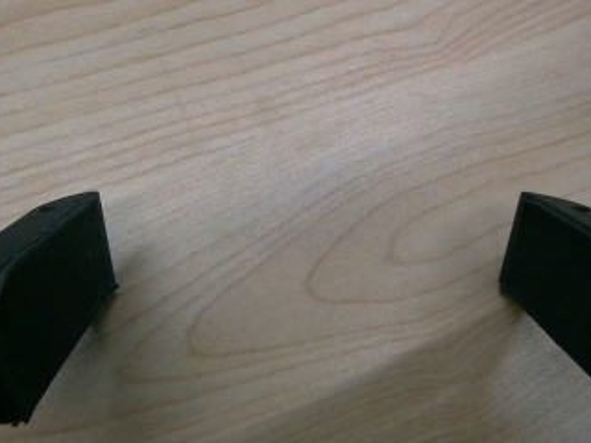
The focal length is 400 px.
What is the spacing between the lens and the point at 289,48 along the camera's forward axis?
12.5 centimetres

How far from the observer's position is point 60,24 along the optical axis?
0.125 m

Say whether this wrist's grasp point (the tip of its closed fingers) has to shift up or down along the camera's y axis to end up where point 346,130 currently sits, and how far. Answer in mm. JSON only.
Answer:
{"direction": "up", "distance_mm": 21}

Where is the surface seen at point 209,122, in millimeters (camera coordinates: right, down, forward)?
(-24, -28, 113)

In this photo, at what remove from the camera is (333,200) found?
0.106 metres

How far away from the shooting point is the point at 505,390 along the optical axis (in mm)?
90

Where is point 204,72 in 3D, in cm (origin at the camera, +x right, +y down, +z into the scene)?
(-2.8, -4.5, 12.0)

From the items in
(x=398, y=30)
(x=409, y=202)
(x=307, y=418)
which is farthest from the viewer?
(x=398, y=30)

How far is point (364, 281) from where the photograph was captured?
0.321ft

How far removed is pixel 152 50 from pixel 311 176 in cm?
6.5

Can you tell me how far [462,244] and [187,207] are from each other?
7.1 cm

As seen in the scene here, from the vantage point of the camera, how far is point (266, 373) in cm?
8.9

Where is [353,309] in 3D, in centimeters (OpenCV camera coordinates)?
(1.4, 2.1, 9.5)

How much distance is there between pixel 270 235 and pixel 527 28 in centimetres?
11.0

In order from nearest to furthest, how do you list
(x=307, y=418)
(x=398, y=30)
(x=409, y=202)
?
(x=307, y=418)
(x=409, y=202)
(x=398, y=30)

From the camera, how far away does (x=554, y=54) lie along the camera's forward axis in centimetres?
12.9

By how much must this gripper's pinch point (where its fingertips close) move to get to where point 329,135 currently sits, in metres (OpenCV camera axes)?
(0.008, -0.020, 0.006)

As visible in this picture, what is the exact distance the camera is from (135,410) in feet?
0.277

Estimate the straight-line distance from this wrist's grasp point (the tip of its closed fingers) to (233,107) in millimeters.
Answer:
35

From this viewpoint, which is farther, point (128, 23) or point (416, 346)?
point (128, 23)

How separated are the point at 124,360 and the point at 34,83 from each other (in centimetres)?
8.6

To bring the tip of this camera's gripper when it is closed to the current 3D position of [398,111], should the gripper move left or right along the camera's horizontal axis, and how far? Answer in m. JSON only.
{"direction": "right", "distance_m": 0.029}

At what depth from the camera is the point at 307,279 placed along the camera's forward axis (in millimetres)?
97

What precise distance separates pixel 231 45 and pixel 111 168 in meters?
0.054

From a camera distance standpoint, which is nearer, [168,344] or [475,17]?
[168,344]

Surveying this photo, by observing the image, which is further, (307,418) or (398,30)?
(398,30)
